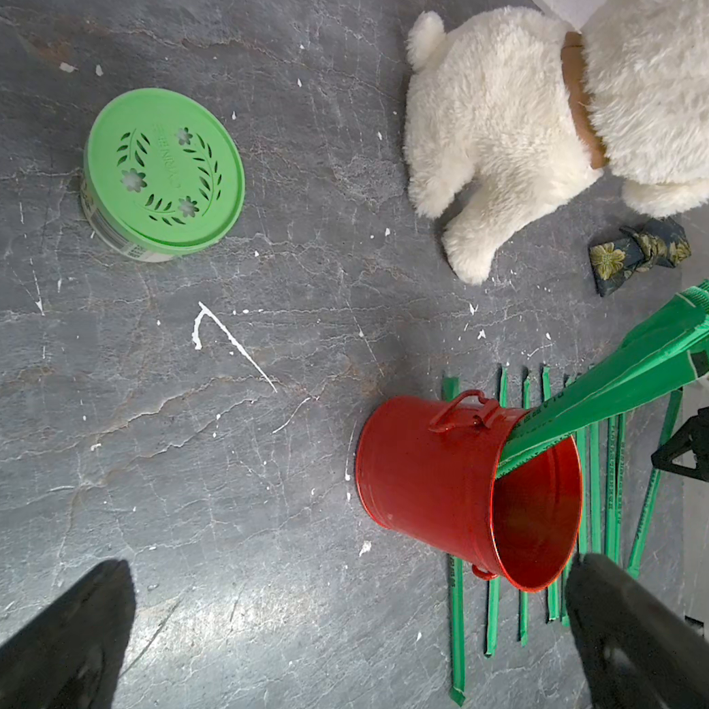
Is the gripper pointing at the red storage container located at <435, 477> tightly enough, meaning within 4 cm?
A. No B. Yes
A

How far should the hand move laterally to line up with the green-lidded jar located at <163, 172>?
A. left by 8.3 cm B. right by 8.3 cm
A

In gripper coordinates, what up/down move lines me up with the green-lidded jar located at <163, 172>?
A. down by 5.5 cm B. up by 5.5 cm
B

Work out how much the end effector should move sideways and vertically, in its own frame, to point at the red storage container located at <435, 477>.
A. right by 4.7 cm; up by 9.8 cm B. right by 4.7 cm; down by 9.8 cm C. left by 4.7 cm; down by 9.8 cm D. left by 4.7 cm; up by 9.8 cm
B

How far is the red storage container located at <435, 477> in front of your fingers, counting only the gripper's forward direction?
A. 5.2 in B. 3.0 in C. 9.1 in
A

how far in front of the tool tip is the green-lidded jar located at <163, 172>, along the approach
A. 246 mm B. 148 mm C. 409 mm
B

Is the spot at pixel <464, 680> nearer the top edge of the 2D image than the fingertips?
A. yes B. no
B

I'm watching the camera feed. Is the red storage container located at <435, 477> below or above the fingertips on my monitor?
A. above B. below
A

